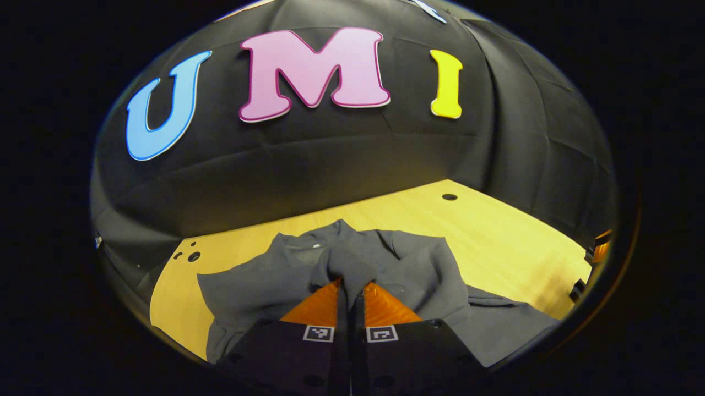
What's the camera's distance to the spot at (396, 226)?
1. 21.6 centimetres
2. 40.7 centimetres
2

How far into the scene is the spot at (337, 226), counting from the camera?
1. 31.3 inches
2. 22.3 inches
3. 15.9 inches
3

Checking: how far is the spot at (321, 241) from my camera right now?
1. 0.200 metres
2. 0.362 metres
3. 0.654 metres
2

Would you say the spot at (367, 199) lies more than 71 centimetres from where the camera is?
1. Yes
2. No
2

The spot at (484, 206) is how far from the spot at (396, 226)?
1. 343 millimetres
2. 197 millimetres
1

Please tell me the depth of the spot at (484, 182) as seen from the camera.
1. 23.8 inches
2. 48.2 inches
1

